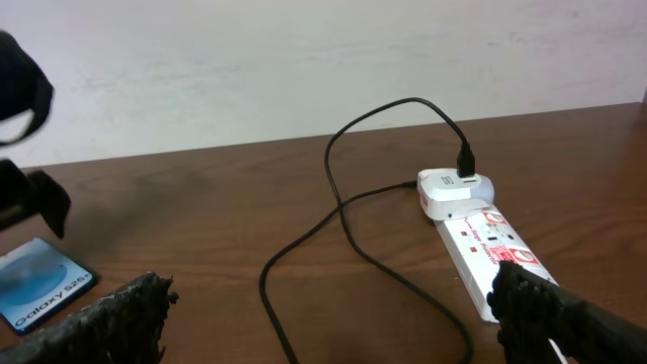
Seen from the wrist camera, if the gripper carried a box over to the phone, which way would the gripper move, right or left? Left.
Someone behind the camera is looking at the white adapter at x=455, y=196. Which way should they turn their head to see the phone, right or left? Left.
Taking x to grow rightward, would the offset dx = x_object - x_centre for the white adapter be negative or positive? Positive.
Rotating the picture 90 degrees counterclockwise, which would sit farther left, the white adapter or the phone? The white adapter.
